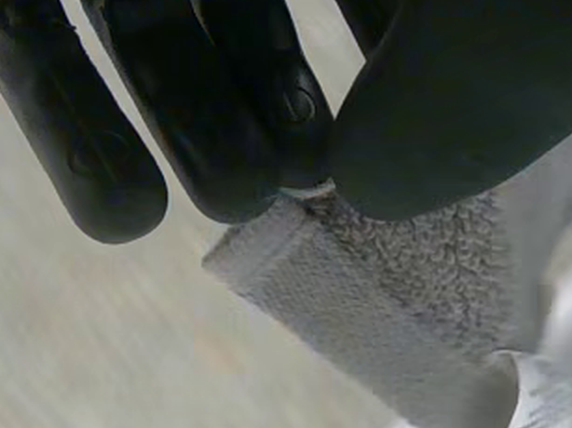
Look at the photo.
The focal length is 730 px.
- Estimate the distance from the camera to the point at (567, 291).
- 596 mm
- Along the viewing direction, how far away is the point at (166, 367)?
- 574 mm
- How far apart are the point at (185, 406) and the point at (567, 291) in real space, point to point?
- 325 mm
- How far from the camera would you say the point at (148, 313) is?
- 572 mm
